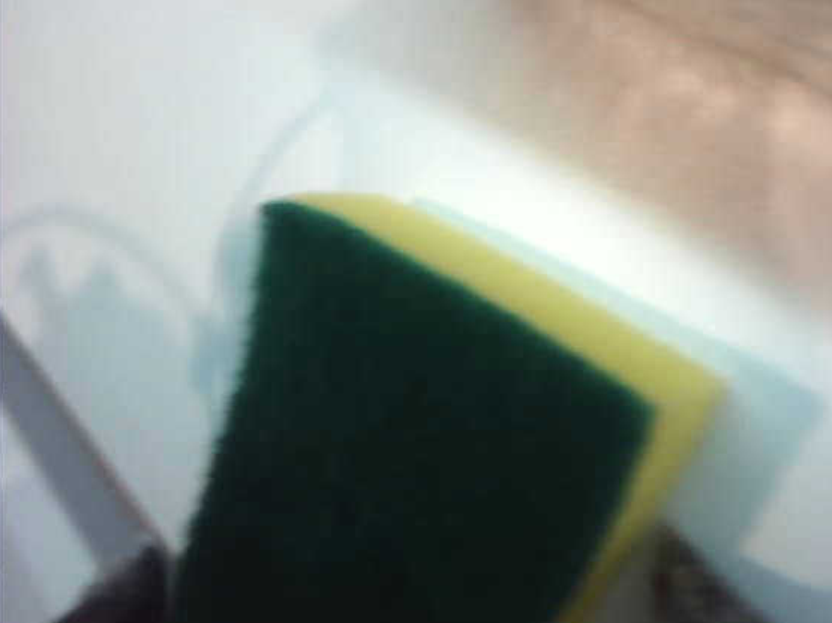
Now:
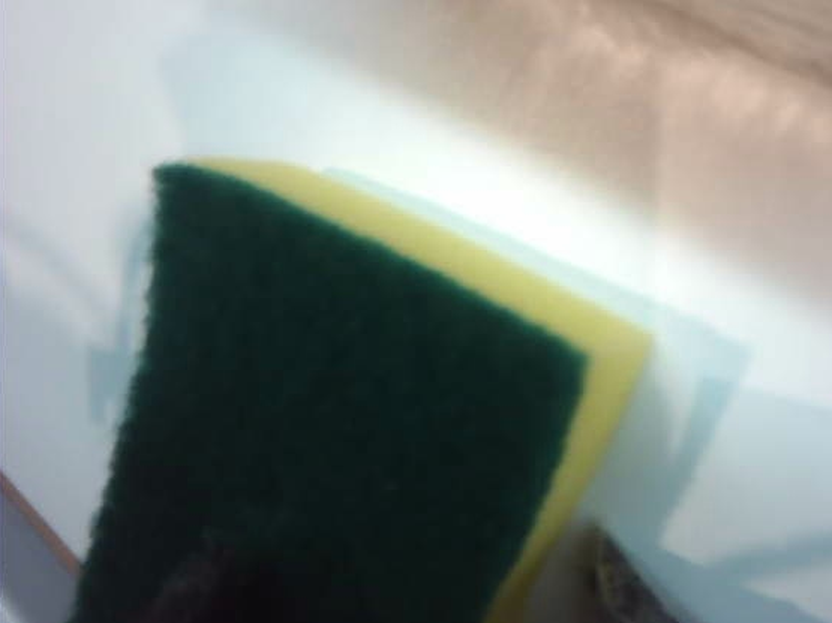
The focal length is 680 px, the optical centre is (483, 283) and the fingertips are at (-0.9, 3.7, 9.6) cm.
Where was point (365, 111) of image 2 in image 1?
[451, 150]
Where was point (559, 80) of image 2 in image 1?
[647, 119]
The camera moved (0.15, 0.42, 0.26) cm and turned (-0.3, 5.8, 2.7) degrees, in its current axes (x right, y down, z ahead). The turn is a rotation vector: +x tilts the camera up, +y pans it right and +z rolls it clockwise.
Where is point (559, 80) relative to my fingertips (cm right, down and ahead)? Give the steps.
In image 1: (647, 119)
Lens distortion: small
Corrected for the turn = (647, 119) rotated by (0.3, -5.8, -2.7) degrees = (568, 112)
Disparity in y = 112 - 80 = 32 px
Pixels from centre = 112 - 283 = -171 px
Depth = (focal length * move down - pixels from centre * move ahead) / disparity = (680 * 0.42 - (-171) * 0.26) / 32 = (285.6 - (-44.46)) / 32 = 330.06 / 32 = 10.3 cm
Right of the camera = (x - centre x) * depth / focal length = (559 - 483) * 10.3 / 680 = 1.2 cm
Down from the camera = (y - centre y) * depth / focal length = (80 - 283) * 10.3 / 680 = -3.1 cm
From the fingertips = (right, down, depth) - fingertips = (1.2, -3.1, 10.3) - (-0.9, 3.7, 9.6) = (2.1, -6.8, 0.7) cm
Between the fingers? no
